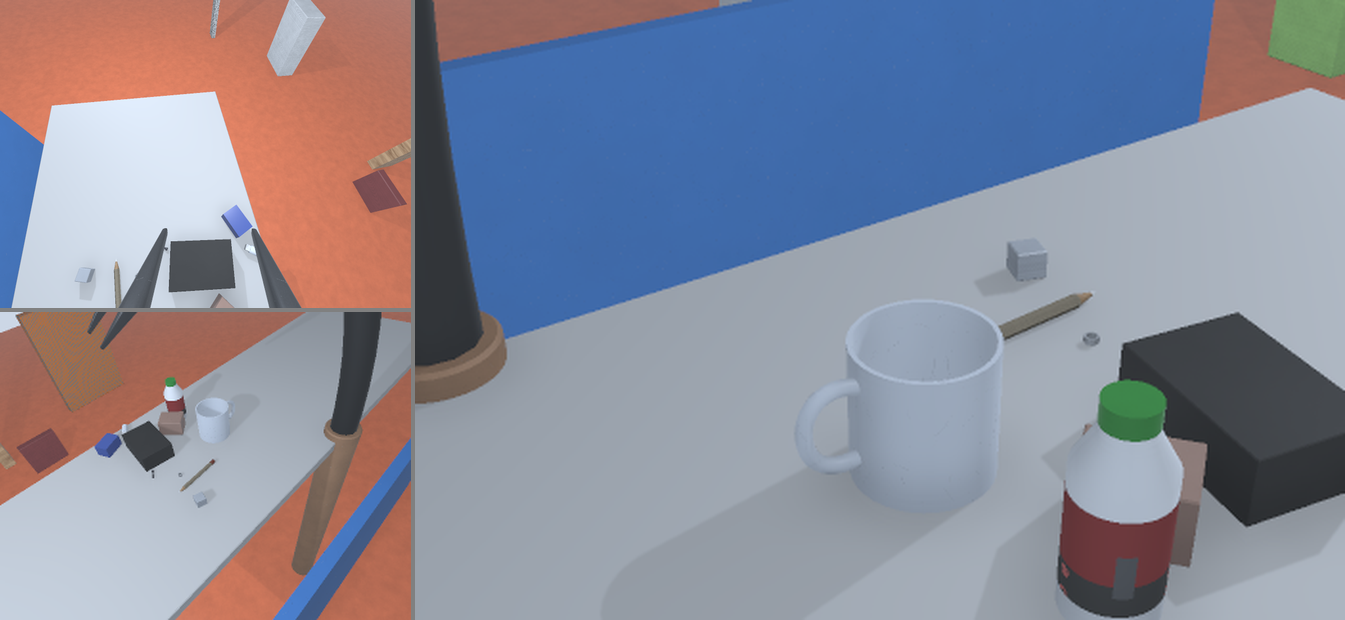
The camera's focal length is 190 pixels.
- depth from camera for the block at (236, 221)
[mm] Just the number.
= 441
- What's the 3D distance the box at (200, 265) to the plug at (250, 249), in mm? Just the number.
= 121
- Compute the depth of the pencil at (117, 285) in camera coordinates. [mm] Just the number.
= 383
